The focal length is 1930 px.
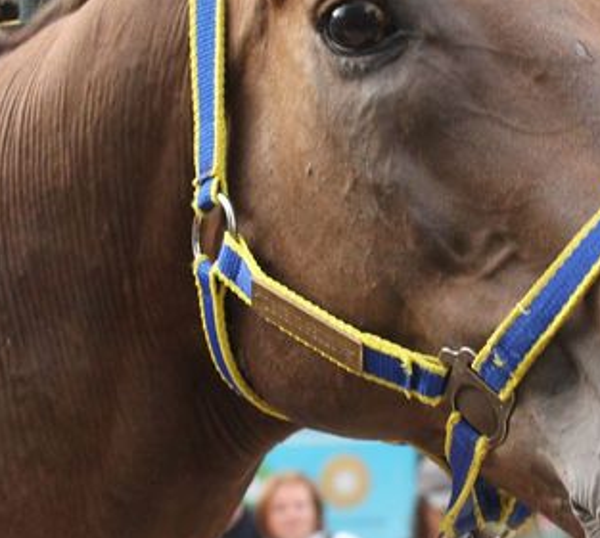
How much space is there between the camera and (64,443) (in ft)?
9.03

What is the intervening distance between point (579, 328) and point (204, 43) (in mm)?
722

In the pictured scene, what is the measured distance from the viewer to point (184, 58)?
9.07 ft

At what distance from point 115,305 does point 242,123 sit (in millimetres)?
326

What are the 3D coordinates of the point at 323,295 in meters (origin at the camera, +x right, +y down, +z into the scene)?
(0.03, 0.04, 2.55)

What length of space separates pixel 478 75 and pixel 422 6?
129 mm

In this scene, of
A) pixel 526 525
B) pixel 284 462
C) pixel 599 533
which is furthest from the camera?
pixel 284 462

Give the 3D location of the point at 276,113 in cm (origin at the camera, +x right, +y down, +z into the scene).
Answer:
(-3, -21, 263)

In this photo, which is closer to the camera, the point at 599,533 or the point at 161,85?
the point at 599,533

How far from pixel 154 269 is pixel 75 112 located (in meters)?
0.26

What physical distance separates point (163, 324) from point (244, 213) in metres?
0.23

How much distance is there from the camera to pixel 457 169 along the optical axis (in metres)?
2.46

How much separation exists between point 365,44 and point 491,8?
18 centimetres

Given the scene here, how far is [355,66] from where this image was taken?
2.53 metres

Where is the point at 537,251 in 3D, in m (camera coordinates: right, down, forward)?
(0.29, -0.02, 2.37)

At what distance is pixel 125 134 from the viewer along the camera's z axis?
9.17 feet

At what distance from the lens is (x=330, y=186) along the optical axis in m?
2.54

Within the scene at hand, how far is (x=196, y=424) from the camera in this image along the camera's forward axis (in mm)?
2794

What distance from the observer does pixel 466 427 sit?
245 centimetres

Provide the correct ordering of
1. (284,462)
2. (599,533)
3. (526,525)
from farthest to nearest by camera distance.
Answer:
(284,462), (526,525), (599,533)

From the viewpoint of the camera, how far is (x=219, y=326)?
2.64 metres

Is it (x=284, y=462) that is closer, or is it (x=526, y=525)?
(x=526, y=525)

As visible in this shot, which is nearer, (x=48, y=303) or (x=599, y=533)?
(x=599, y=533)
